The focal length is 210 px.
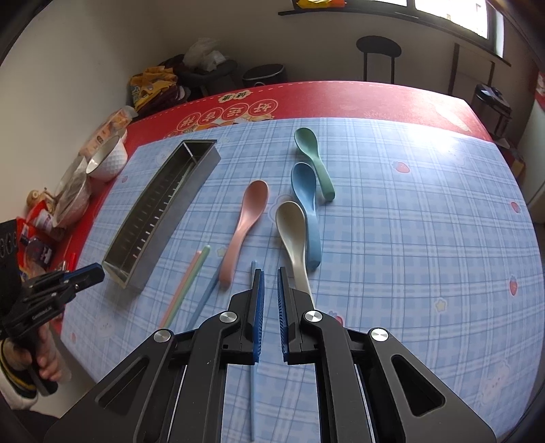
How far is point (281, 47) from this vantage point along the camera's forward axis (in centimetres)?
86.7

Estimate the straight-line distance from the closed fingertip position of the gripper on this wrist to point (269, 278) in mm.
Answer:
116

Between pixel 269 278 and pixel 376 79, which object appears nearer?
pixel 269 278

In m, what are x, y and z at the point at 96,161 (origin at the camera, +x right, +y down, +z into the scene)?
(-0.549, -0.208, 0.483)

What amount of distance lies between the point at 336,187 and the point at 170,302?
0.283m

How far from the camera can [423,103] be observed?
0.343m

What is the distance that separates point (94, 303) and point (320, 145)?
20.41 inches

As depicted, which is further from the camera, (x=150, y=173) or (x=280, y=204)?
(x=150, y=173)

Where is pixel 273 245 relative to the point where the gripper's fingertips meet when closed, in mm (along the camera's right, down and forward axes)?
(5, -12, 133)

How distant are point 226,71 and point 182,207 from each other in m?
0.987

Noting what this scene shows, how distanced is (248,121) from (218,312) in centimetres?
38.7

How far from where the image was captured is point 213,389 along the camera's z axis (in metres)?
0.041

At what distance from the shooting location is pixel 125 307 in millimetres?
267

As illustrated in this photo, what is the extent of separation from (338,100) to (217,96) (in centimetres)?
37.3

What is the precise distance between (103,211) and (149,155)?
0.632ft

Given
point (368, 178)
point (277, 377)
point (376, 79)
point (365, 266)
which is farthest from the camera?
point (376, 79)

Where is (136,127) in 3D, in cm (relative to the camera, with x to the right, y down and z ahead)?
(-51.6, -38.4, 63.6)

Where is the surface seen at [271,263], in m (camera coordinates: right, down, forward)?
(0.004, 0.045, 0.252)

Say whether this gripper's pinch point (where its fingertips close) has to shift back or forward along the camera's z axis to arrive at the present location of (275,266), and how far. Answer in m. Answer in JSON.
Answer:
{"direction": "forward", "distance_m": 0.119}

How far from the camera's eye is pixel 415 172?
261 mm

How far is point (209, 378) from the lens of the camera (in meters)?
0.044

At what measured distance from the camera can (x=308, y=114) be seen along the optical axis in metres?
0.388

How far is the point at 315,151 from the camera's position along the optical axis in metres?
0.311

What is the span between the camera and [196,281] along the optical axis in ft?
0.863

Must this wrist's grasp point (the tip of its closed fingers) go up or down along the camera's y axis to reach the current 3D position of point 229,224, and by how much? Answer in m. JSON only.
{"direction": "up", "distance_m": 0.039}

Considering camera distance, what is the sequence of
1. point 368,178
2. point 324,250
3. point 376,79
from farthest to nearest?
point 376,79
point 368,178
point 324,250

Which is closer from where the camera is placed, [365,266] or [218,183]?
[365,266]
